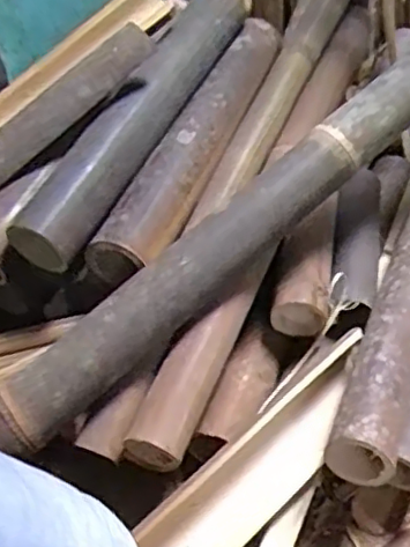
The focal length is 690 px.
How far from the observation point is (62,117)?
2.639 ft

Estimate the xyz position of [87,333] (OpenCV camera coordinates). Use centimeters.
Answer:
(-11.5, 5.9, 67.7)

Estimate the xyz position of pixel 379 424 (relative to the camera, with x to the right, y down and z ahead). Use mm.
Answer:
(163, 141, 632)

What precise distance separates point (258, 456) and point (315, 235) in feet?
0.88

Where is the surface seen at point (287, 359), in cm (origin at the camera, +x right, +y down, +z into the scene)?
(9.8, 10.2, 81.3)

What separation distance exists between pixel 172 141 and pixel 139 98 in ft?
0.21

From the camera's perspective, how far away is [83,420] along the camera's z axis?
27.62 inches

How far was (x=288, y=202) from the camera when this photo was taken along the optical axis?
749 millimetres

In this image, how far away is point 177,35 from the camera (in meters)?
0.91

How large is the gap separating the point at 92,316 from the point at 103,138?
0.24 meters

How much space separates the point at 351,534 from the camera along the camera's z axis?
2.410 ft

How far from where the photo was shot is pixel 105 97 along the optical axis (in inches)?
32.41

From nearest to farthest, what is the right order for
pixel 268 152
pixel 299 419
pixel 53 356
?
pixel 53 356, pixel 299 419, pixel 268 152

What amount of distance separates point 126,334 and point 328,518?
12.05 inches

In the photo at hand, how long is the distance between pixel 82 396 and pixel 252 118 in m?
0.44

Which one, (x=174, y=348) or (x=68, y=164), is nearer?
(x=174, y=348)

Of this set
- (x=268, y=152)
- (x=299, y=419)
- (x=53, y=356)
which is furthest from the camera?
(x=268, y=152)

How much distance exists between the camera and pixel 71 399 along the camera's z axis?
2.238ft

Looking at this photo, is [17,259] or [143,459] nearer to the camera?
[143,459]

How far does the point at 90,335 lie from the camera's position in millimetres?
677

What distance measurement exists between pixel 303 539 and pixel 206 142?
1.590 feet

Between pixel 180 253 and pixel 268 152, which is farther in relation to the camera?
pixel 268 152

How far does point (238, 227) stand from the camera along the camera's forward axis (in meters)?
0.73
